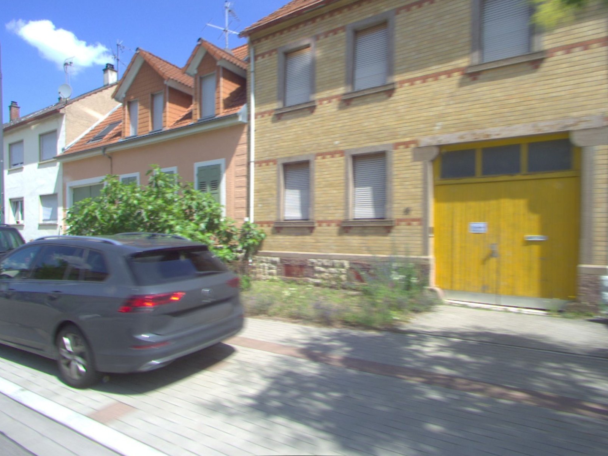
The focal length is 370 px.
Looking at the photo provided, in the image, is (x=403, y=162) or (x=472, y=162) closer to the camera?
(x=472, y=162)

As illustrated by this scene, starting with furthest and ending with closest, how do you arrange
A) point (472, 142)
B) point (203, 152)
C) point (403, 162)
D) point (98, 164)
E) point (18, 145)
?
point (18, 145) → point (98, 164) → point (203, 152) → point (403, 162) → point (472, 142)

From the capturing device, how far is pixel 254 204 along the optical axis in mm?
10766

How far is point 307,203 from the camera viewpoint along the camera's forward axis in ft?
32.6

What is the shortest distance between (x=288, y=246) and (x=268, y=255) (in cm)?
69

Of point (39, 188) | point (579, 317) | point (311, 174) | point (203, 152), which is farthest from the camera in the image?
point (39, 188)

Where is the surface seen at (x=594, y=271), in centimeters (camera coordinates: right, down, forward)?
(502, 72, 652)

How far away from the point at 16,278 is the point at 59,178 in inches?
610

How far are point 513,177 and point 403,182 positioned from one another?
6.96 ft

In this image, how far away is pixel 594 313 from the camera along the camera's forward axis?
6495 mm

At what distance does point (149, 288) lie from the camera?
3410 mm

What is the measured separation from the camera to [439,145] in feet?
26.4

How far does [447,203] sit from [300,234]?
3.71m

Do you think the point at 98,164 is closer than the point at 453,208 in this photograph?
No

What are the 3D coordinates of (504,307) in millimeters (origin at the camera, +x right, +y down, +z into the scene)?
(3976, 1522, 7468)

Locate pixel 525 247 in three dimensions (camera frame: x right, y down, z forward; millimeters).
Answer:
(4295, 361, 7309)

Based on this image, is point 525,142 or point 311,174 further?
point 311,174

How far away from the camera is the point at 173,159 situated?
12.7 m

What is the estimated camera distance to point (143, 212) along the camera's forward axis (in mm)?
8776

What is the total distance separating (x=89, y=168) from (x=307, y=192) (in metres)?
10.9

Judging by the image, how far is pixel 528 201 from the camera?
729cm

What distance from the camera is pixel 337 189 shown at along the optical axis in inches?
366

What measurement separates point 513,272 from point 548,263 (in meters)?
0.61
